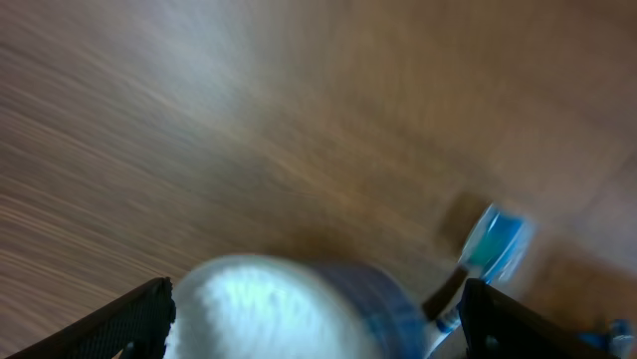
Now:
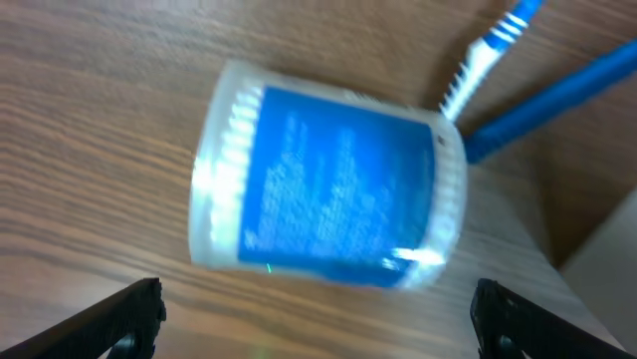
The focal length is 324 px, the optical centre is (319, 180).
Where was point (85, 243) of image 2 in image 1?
out of view
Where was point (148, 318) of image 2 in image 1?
on the gripper
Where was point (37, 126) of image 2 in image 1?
[26, 321]
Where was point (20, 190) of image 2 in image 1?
out of view
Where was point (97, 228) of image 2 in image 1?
out of view
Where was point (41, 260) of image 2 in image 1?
out of view
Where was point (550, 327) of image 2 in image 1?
on the gripper
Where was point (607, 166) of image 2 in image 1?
out of view
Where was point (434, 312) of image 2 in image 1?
out of view
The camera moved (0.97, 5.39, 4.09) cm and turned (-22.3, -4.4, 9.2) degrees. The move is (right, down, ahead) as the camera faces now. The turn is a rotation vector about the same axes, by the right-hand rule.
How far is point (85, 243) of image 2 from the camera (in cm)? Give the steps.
Same point in image 1: out of view, so can't triangulate
Estimated depth ≈ 20.2 cm
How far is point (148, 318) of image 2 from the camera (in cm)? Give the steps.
Same point in image 1: it moves with the camera, so can't triangulate
Estimated depth ≈ 8.8 cm
